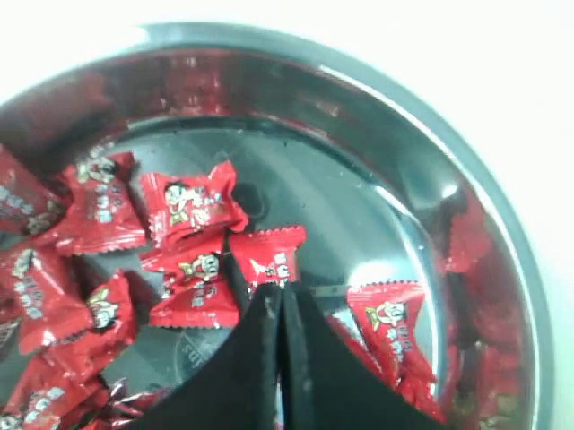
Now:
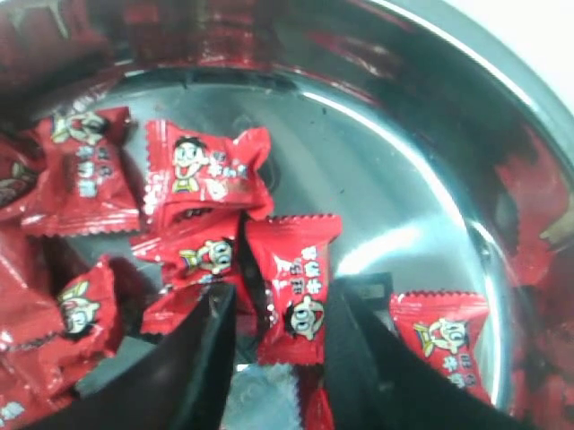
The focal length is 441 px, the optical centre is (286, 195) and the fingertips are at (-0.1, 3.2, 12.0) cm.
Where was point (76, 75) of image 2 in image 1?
[90, 130]
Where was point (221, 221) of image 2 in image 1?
[210, 239]
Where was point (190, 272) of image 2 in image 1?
[187, 280]
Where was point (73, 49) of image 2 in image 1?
[88, 110]
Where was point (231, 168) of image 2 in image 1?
[210, 197]
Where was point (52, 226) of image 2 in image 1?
[79, 247]
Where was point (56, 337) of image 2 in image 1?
[87, 332]
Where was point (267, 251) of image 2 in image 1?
[247, 259]
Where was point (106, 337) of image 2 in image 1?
[125, 329]
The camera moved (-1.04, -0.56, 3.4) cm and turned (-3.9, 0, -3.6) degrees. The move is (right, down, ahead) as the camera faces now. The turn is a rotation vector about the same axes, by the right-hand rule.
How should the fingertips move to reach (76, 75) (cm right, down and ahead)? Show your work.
In image 1: (90, 130)
Lens distortion: small
With the camera's turn undone = (90, 130) rotated by (3.9, 0, 3.6) degrees = (93, 87)
Disparity in x = 93 - 76 = 17 px
Pixels from centre = 93 - 286 = -193 px
Depth = (focal length * move right - pixels from centre * move ahead) / disparity = (441 * (-1.04) - (-193) * 3.4) / 17 = (-458.64 - (-656.2)) / 17 = 197.56 / 17 = 11.6 cm
Right of the camera = (x - centre x) * depth / focal length = (76 - 286) * 11.6 / 441 = -5.5 cm
Down from the camera = (y - centre y) * depth / focal length = (75 - 195) * 11.6 / 441 = -3.2 cm
Offset = (right, down, depth) - fingertips = (-5.5, -3.2, 11.6) - (-0.1, 3.2, 12.0) = (-5.4, -6.4, -0.4) cm
Between the fingers? no
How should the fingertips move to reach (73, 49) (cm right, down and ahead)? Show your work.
In image 1: (88, 110)
Lens distortion: small
With the camera's turn undone = (88, 110) rotated by (3.9, 0, 3.6) degrees = (91, 66)
Disparity in x = 91 - 73 = 18 px
Pixels from centre = 91 - 286 = -195 px
Depth = (focal length * move right - pixels from centre * move ahead) / disparity = (441 * (-1.04) - (-195) * 3.4) / 18 = (-458.64 - (-663)) / 18 = 204.36 / 18 = 11.4 cm
Right of the camera = (x - centre x) * depth / focal length = (73 - 286) * 11.4 / 441 = -5.5 cm
Down from the camera = (y - centre y) * depth / focal length = (49 - 195) * 11.4 / 441 = -3.8 cm
Offset = (right, down, depth) - fingertips = (-5.5, -3.8, 11.4) - (-0.1, 3.2, 12.0) = (-5.4, -7.0, -0.6) cm
Between the fingers? no
